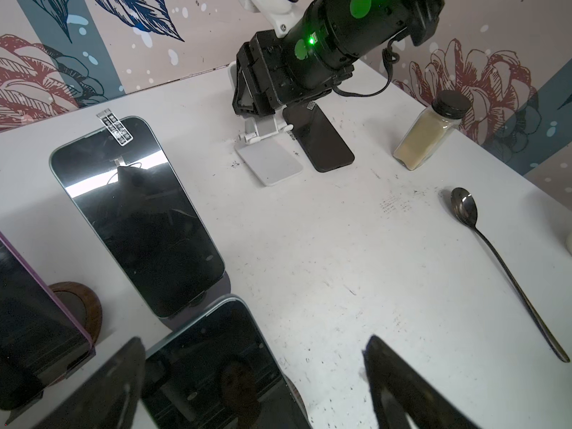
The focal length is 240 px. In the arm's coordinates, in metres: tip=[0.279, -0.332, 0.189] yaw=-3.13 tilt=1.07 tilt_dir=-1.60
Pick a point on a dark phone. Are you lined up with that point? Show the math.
Dark phone: pixel (220, 364)
Going straight down, the gripper lands at: (246, 359)
Offset right in the picture ≈ -0.015 m
Offset up in the picture ≈ -0.002 m
Picture right, in the arm's axes = (cos(yaw), sin(yaw)) = (cos(-3.13), sin(-3.13)) = (-1.000, -0.012)
Picture up, in the arm's axes = (-sin(yaw), cos(yaw)) = (0.012, -1.000)
Move = offset right × picture right + offset up × picture up = -0.015 × (-1.000, -0.012) + (-0.002) × (0.012, -1.000) = (0.015, 0.002) m
New position = tip + move = (0.279, -0.332) + (0.015, 0.002) = (0.294, -0.330) m
Distance to move = √(0.015² + 0.002²) = 0.015 m
Lined up (within 0.02 m)? 0.015 < 0.02, so yes
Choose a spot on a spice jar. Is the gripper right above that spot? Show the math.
Spice jar: pixel (430, 130)
Going straight down, the gripper lands at: (246, 359)
Offset right in the picture ≈ 0.259 m
Offset up in the picture ≈ 0.263 m
Picture right, in the arm's axes = (cos(yaw), sin(yaw)) = (cos(-3.13), sin(-3.13)) = (-1.000, -0.012)
Picture up, in the arm's axes = (-sin(yaw), cos(yaw)) = (0.012, -1.000)
Move = offset right × picture right + offset up × picture up = 0.259 × (-1.000, -0.012) + 0.263 × (0.012, -1.000) = (-0.256, -0.266) m
New position = tip + move = (0.279, -0.332) + (-0.256, -0.266) = (0.023, -0.598) m
Distance to move = √((-0.256)² + (-0.266)²) = 0.369 m
Lined up (within 0.02 m)? 0.369 ≥ 0.02, so no
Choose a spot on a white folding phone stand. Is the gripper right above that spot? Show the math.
White folding phone stand: pixel (269, 162)
Going straight down, the gripper lands at: (246, 359)
Offset right in the picture ≈ 0.039 m
Offset up in the picture ≈ 0.264 m
Picture right, in the arm's axes = (cos(yaw), sin(yaw)) = (cos(-3.13), sin(-3.13)) = (-1.000, -0.012)
Picture up, in the arm's axes = (-sin(yaw), cos(yaw)) = (0.012, -1.000)
Move = offset right × picture right + offset up × picture up = 0.039 × (-1.000, -0.012) + 0.264 × (0.012, -1.000) = (-0.036, -0.264) m
New position = tip + move = (0.279, -0.332) + (-0.036, -0.264) = (0.243, -0.596) m
Distance to move = √((-0.036)² + (-0.264)²) = 0.266 m
Lined up (within 0.02 m)? 0.266 ≥ 0.02, so no
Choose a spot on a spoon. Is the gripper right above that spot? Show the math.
Spoon: pixel (506, 268)
Going straight down, the gripper lands at: (246, 359)
Offset right in the picture ≈ 0.337 m
Offset up in the picture ≈ 0.102 m
Picture right, in the arm's axes = (cos(yaw), sin(yaw)) = (cos(-3.13), sin(-3.13)) = (-1.000, -0.012)
Picture up, in the arm's axes = (-sin(yaw), cos(yaw)) = (0.012, -1.000)
Move = offset right × picture right + offset up × picture up = 0.337 × (-1.000, -0.012) + 0.102 × (0.012, -1.000) = (-0.336, -0.106) m
New position = tip + move = (0.279, -0.332) + (-0.336, -0.106) = (-0.057, -0.438) m
Distance to move = √((-0.336)² + (-0.106)²) = 0.352 m
Lined up (within 0.02 m)? 0.352 ≥ 0.02, so no
